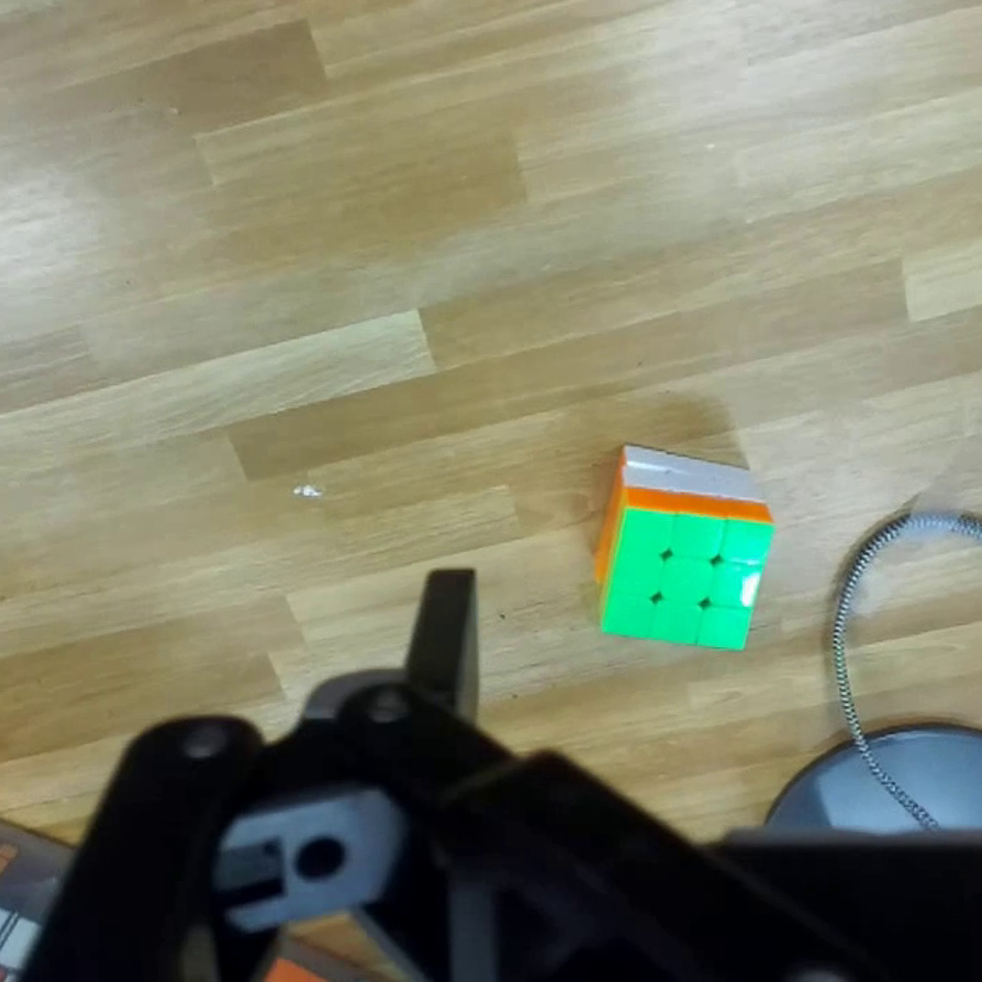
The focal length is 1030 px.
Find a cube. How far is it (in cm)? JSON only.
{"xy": [689, 521], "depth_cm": 36.7}
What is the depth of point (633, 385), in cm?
40.3
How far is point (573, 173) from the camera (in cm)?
36.9
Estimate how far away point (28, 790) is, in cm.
47.7
